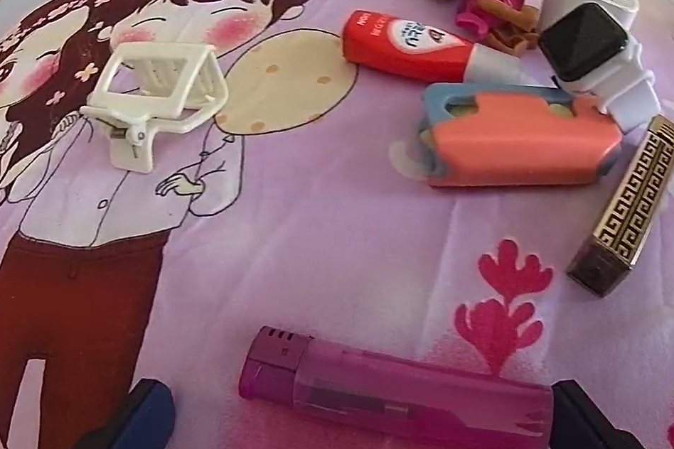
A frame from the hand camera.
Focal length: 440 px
the translucent magenta lighter depth from viewpoint ... 10.5 cm
the translucent magenta lighter breadth ... 1.9 cm
